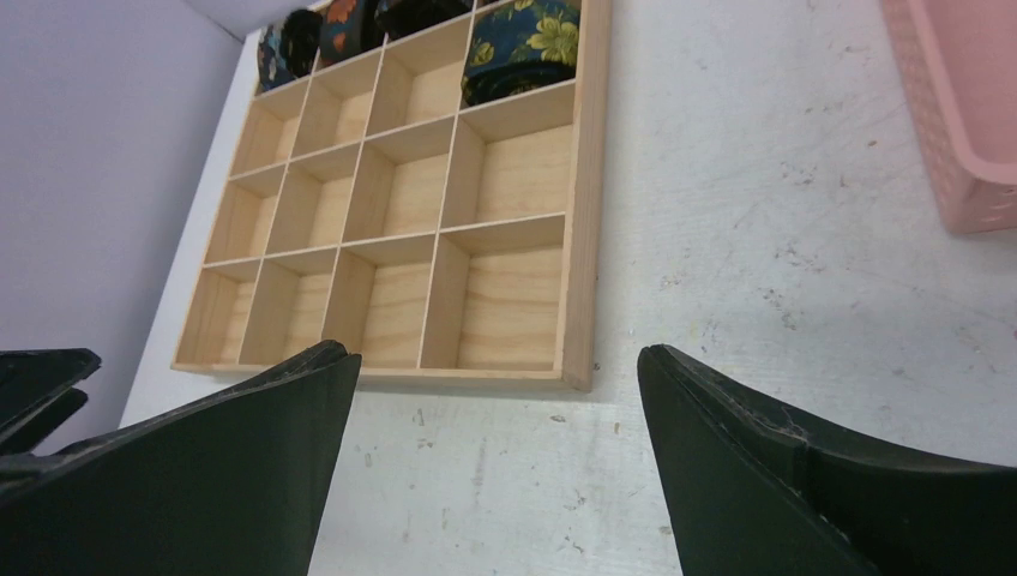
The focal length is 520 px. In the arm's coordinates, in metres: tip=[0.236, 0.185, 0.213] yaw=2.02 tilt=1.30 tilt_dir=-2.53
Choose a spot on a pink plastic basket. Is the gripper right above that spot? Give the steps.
Pink plastic basket: pixel (951, 35)
Spot straight below the gripper: (673, 427)
Error right in the picture ≈ 0.192 m
Error up in the picture ≈ 0.215 m
Picture right, in the arm's axes = (cos(yaw), sin(yaw)) = (cos(2.02), sin(2.02)) = (-0.434, 0.901)
Picture up, in the arm's axes = (-sin(yaw), cos(yaw)) = (-0.901, -0.434)
Move = error right × picture right + error up × picture up = 0.192 × (-0.434, 0.901) + 0.215 × (-0.901, -0.434) = (-0.277, 0.080) m
Target = tip + move = (0.236, 0.185) + (-0.277, 0.080) = (-0.041, 0.265) m
Distance to move = √((-0.277)² + 0.080²) = 0.288 m
Lined up (within 0.02 m)? 0.288 ≥ 0.02, so no
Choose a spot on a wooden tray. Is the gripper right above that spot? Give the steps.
Wooden tray: pixel (411, 192)
Spot straight below the gripper: (673, 427)
Error right in the picture ≈ -0.219 m
Error up in the picture ≈ 0.233 m
Picture right, in the arm's axes = (cos(yaw), sin(yaw)) = (cos(2.02), sin(2.02)) = (-0.434, 0.901)
Picture up, in the arm's axes = (-sin(yaw), cos(yaw)) = (-0.901, -0.434)
Move = error right × picture right + error up × picture up = -0.219 × (-0.434, 0.901) + 0.233 × (-0.901, -0.434) = (-0.115, -0.298) m
Target = tip + move = (0.236, 0.185) + (-0.115, -0.298) = (0.121, -0.113) m
Distance to move = √((-0.115)² + (-0.298)²) = 0.319 m
Lined up (within 0.02 m)? 0.319 ≥ 0.02, so no
